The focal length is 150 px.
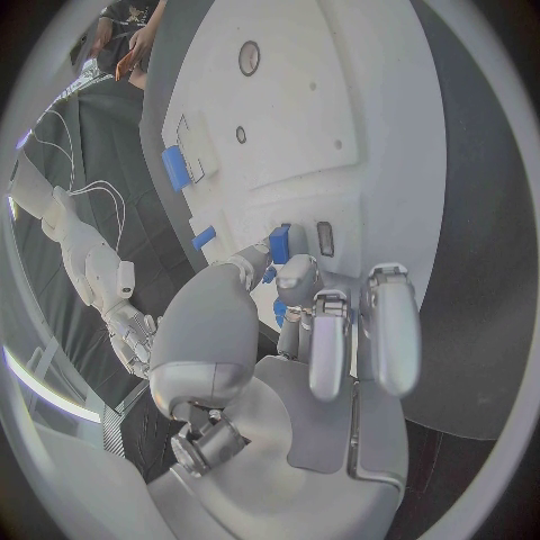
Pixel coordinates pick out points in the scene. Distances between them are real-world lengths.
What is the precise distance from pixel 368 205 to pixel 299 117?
60mm

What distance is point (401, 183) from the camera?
0.061 meters

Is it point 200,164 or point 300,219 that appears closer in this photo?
point 300,219

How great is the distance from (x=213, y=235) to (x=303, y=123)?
0.616 feet

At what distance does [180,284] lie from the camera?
105.2 cm

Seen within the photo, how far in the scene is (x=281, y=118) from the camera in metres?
0.080

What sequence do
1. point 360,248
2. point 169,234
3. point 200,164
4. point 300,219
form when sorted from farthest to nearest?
point 169,234
point 200,164
point 300,219
point 360,248

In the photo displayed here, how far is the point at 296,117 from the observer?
0.244ft

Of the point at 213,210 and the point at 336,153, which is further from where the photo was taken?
the point at 213,210

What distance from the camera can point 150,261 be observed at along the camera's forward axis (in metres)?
0.834

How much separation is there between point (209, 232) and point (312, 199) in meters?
0.171

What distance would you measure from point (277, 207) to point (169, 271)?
112.8cm

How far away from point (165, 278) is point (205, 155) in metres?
1.072

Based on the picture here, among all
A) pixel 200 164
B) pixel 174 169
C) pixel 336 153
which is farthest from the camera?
pixel 174 169

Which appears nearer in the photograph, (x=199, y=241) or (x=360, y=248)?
(x=360, y=248)

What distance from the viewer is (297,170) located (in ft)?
0.309

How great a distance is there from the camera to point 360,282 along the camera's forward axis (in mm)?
112

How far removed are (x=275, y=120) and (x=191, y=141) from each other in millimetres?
115

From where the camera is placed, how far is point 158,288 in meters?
0.905

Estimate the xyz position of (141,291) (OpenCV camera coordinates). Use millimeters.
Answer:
(-891, 104, 806)

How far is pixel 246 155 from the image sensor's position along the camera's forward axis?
11.6 cm

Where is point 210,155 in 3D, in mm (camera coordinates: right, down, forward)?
(-71, -108, 149)

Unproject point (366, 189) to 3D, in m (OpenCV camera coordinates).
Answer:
(0.056, -0.040, 0.077)
